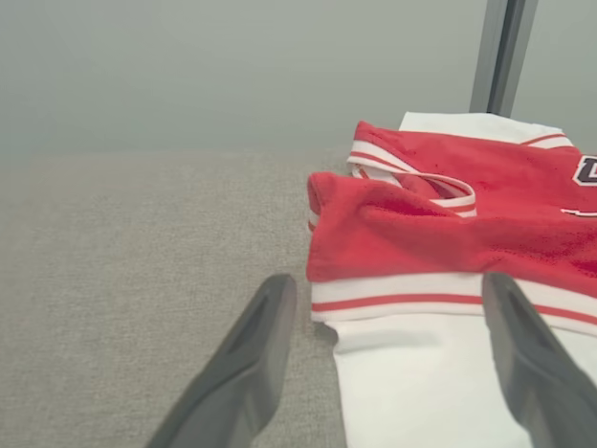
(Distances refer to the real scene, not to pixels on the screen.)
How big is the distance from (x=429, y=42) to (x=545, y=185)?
0.384 meters

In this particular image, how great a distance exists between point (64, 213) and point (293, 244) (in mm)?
138

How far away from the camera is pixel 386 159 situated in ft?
0.959

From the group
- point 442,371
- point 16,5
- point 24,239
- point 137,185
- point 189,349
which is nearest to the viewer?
point 442,371

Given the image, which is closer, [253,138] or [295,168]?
[295,168]

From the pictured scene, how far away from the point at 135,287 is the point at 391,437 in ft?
0.453

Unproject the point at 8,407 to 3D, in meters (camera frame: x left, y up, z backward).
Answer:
(0.103, -0.066, -0.189)

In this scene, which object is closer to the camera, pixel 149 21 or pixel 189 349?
pixel 189 349

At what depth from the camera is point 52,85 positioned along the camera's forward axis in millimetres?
600

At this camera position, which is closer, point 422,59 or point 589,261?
point 589,261

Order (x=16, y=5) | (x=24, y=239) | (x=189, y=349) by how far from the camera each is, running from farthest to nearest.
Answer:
(x=16, y=5) > (x=24, y=239) > (x=189, y=349)

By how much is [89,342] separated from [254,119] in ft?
1.529

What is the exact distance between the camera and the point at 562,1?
1.821ft

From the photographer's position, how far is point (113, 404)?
18.4 cm

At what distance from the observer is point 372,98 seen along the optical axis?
0.625m

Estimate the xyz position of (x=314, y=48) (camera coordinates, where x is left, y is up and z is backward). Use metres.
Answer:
(-0.020, 0.218, -0.586)

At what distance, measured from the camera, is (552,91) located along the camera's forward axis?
0.627 meters

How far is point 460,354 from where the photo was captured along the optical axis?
180 mm

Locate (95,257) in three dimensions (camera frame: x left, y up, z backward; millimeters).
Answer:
(100, -17, -258)

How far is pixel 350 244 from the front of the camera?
0.607ft

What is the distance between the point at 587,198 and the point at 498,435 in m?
0.170

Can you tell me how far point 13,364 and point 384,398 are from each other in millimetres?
144

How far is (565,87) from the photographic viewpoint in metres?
0.622
